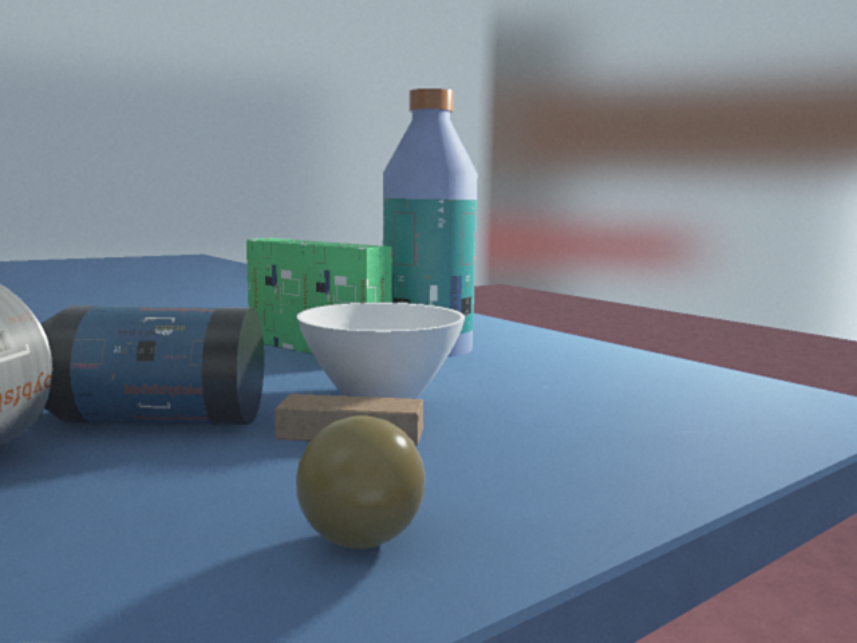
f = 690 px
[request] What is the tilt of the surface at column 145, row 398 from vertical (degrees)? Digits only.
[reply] 19
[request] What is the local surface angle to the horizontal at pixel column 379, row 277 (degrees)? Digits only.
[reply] 90
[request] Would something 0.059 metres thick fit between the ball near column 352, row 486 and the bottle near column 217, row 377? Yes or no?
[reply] Yes
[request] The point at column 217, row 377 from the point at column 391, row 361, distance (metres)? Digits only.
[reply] 0.080
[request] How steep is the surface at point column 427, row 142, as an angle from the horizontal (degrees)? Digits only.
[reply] 61
